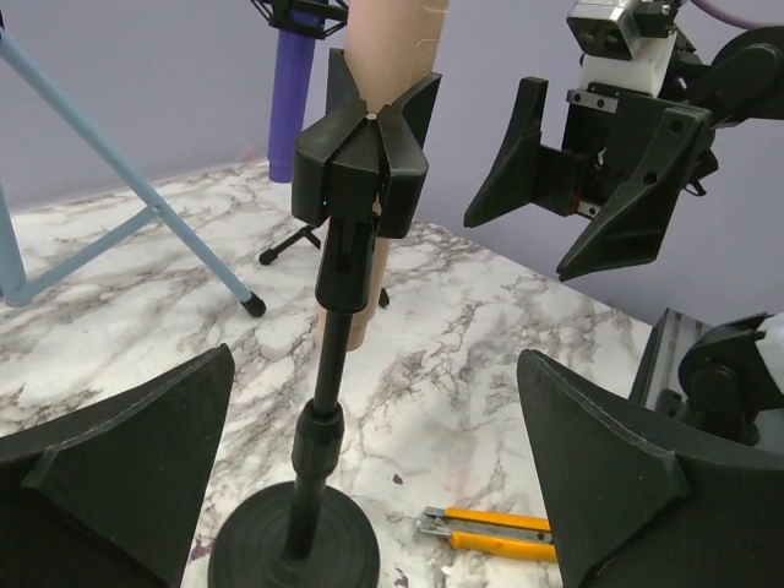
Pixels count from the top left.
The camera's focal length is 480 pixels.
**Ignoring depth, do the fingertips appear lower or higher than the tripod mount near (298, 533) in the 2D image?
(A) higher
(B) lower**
(A)

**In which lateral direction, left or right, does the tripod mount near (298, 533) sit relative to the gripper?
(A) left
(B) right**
(A)

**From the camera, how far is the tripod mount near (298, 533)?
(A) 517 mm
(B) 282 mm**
(B)

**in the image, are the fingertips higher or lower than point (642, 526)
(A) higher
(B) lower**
(A)

